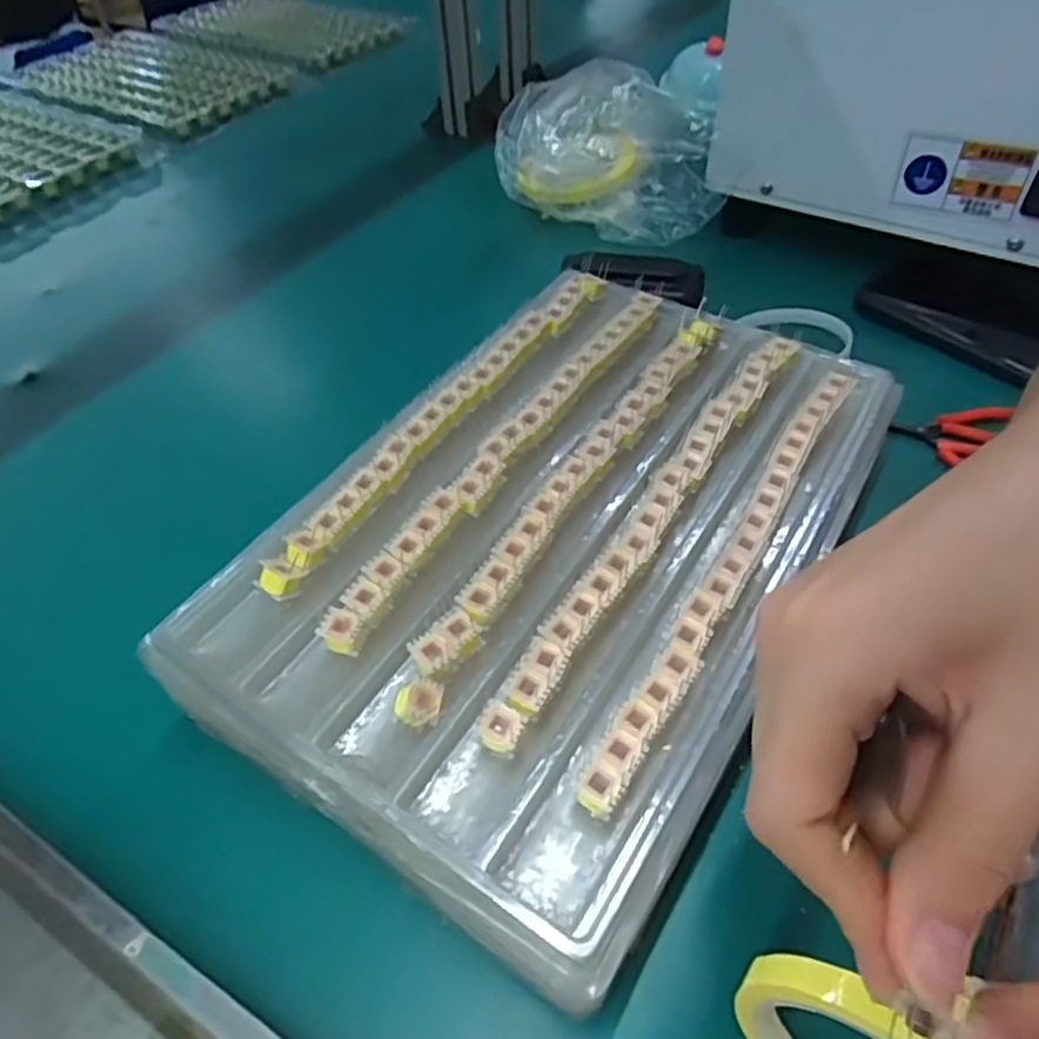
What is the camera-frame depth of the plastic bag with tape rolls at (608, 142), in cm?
60.4
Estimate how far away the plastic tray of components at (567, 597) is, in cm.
32.6
